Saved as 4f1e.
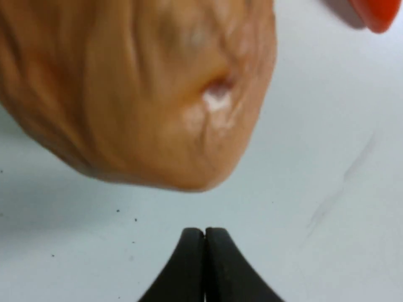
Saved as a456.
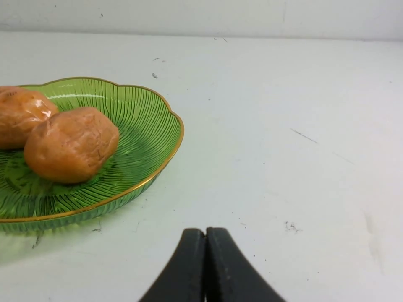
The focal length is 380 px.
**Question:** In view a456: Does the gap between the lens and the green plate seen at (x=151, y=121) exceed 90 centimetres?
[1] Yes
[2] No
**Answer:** [2] No

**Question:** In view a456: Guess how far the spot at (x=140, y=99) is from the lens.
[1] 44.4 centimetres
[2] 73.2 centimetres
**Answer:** [1] 44.4 centimetres

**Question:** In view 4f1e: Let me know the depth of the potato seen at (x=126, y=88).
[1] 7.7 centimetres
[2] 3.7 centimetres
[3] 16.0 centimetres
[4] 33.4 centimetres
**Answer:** [1] 7.7 centimetres

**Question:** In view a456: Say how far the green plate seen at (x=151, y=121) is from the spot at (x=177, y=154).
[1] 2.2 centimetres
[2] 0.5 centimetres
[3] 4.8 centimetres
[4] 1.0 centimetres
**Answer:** [3] 4.8 centimetres

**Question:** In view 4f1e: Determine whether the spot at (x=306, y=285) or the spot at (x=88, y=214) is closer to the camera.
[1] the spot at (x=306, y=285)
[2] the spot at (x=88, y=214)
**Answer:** [2] the spot at (x=88, y=214)

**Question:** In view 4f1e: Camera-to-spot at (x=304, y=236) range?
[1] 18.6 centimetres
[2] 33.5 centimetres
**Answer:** [1] 18.6 centimetres

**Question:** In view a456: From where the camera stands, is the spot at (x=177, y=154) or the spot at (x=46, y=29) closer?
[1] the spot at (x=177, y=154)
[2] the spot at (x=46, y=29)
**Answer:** [1] the spot at (x=177, y=154)

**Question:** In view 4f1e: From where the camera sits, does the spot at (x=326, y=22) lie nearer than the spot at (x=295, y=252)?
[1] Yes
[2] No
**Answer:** [1] Yes

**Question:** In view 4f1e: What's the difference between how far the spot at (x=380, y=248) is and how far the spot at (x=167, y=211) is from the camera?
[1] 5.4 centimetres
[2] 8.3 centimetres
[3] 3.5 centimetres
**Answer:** [1] 5.4 centimetres

